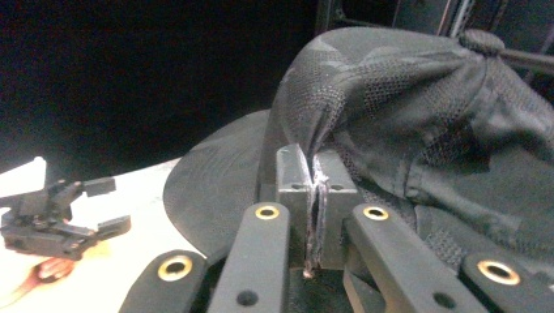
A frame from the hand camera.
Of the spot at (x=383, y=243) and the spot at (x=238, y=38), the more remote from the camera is the spot at (x=238, y=38).
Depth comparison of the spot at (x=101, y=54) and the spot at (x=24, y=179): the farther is the spot at (x=101, y=54).
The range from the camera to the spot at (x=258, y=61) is 127.8 cm.
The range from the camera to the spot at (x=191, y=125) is 121.7 cm.
